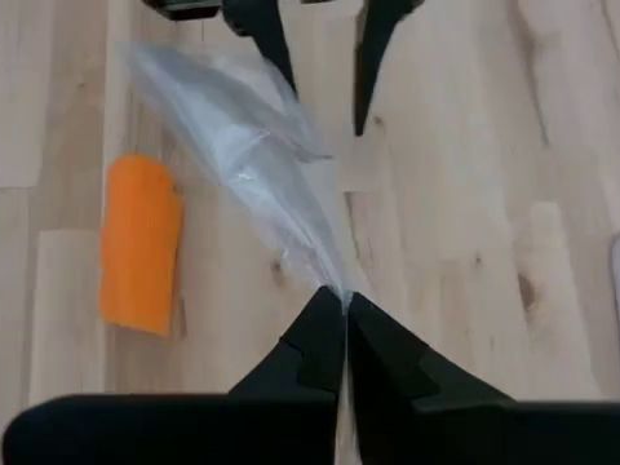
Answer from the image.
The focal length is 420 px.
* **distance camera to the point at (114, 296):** 0.24 m
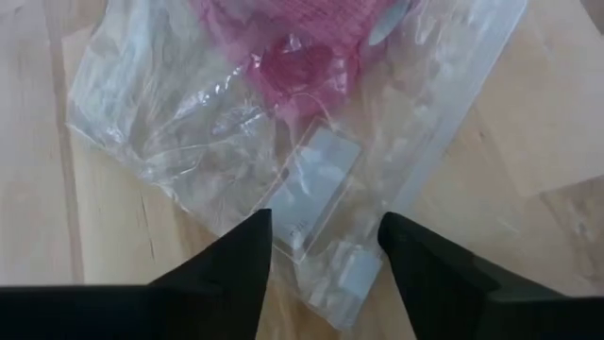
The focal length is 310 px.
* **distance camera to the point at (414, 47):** 0.11 m
